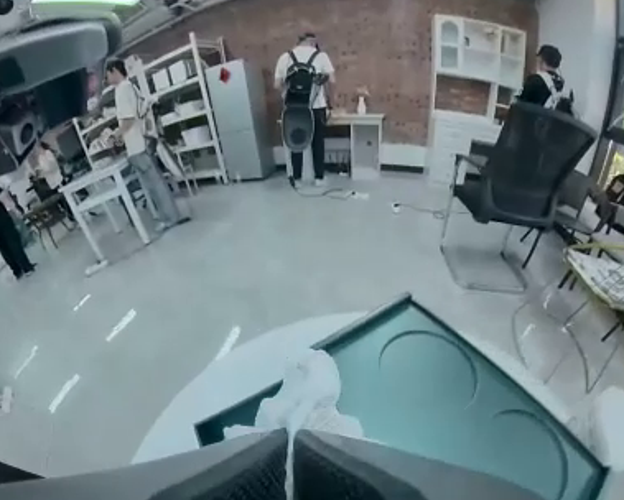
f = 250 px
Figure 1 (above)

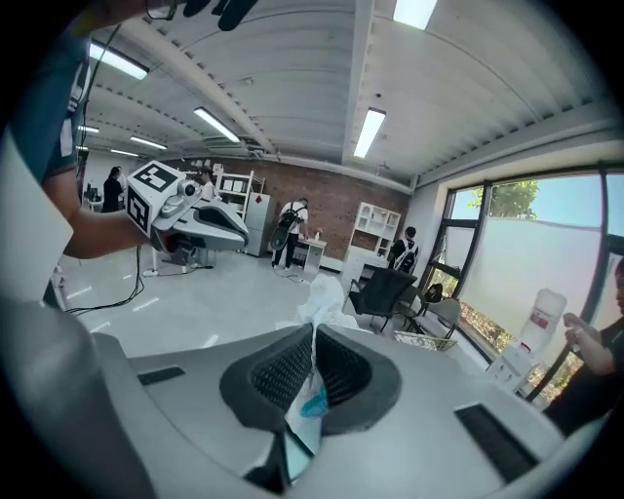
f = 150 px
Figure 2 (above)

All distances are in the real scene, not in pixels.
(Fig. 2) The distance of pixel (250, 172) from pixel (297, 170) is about 5.0 ft.
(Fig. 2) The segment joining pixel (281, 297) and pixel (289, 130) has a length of 11.2 ft.
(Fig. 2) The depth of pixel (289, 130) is 8.7 ft.
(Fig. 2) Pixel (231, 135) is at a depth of 7.9 ft.
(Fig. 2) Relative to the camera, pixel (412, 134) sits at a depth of 5.8 ft.
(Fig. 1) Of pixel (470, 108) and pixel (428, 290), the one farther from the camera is pixel (470, 108).
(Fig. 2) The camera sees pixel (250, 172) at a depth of 13.2 ft.
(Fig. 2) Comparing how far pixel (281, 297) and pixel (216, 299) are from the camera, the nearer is pixel (216, 299).
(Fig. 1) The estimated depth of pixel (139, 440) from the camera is 2.4 ft.
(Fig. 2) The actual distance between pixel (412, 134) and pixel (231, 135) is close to 11.4 ft.
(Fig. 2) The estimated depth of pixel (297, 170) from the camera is 12.7 ft.
